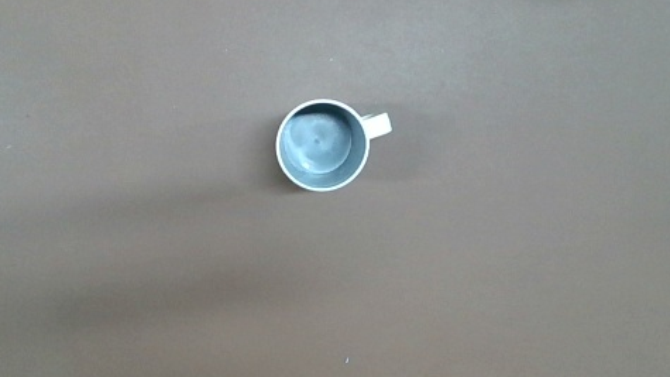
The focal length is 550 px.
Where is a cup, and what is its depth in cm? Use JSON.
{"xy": [323, 140], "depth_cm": 57.9}
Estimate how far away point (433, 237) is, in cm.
60.4
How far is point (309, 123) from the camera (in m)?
0.575
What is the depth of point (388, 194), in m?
0.594
